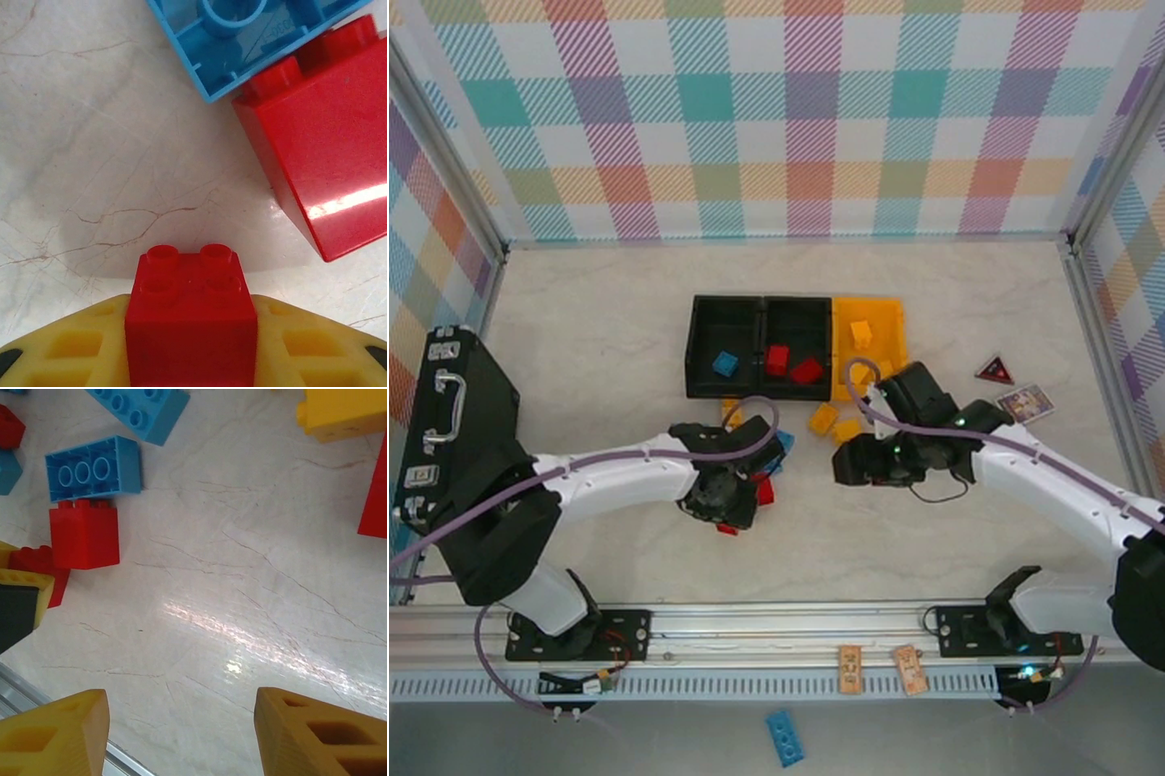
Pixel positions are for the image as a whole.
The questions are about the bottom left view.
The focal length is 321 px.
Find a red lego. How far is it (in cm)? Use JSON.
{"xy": [83, 534], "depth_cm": 19.6}
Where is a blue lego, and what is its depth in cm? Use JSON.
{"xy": [94, 468], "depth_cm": 19.3}
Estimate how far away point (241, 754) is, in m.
0.202
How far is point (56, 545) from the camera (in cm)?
21.0
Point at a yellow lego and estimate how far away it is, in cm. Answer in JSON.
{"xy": [362, 410], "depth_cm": 11.2}
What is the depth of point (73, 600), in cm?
25.9
